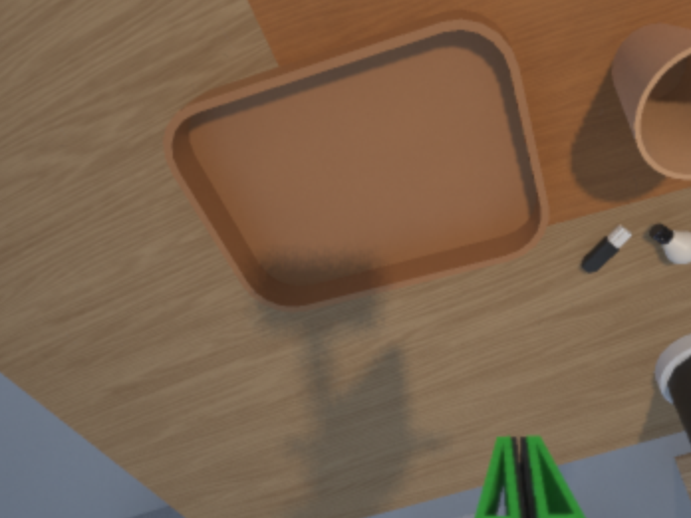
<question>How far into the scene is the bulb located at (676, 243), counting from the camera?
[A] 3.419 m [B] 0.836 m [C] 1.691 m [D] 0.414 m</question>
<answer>D</answer>
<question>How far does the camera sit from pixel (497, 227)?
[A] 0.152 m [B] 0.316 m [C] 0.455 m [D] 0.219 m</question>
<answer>C</answer>
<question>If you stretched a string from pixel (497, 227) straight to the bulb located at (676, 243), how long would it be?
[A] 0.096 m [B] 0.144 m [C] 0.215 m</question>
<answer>B</answer>
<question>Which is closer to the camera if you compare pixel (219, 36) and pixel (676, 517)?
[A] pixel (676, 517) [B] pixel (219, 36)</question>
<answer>B</answer>
